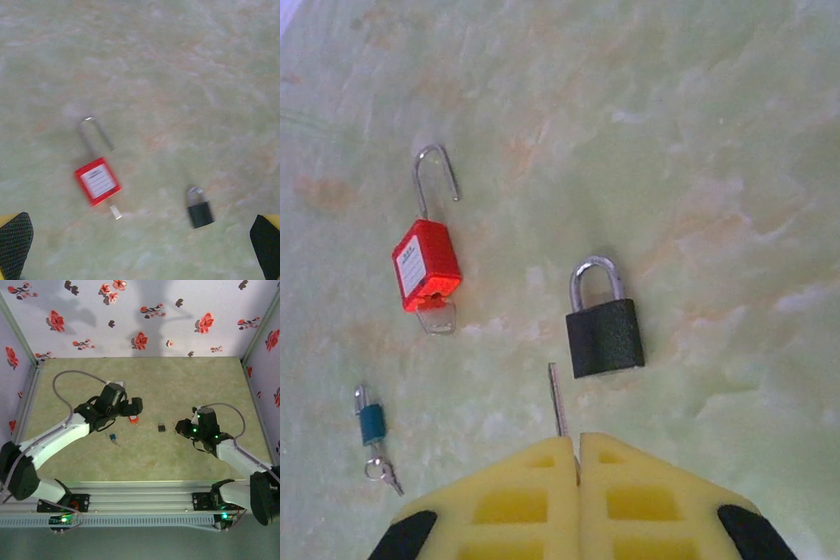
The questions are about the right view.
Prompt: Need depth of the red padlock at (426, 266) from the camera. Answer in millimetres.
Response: 268

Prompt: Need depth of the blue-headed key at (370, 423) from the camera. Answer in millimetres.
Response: 327

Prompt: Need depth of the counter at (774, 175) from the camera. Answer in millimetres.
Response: 154

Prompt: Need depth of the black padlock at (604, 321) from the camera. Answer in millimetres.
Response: 185

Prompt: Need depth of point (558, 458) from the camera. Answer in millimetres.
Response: 74

